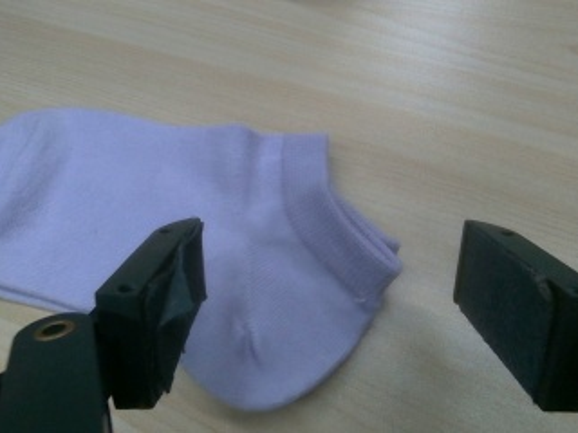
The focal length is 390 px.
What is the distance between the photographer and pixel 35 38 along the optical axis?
231mm

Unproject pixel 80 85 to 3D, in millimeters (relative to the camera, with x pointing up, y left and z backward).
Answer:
(69, 109, -205)

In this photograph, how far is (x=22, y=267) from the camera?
15.8 cm

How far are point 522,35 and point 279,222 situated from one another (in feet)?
0.50

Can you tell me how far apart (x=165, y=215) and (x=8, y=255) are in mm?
67

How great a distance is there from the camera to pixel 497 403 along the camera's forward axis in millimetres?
118

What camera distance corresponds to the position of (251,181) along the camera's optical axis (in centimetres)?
16.1

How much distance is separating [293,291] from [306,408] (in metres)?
0.04

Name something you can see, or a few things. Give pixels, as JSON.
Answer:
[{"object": "sock", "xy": [136, 237]}]

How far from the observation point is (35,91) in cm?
20.8

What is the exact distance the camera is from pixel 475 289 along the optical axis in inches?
3.58

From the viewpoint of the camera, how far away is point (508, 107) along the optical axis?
167mm

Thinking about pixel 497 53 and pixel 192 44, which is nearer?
pixel 497 53

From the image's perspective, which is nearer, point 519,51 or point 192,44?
point 519,51

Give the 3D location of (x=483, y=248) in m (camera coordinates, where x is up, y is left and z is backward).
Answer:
(-0.007, -0.044, -0.087)

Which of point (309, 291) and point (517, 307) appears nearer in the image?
point (517, 307)

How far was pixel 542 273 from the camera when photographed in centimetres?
7.1

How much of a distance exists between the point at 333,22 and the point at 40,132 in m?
0.16
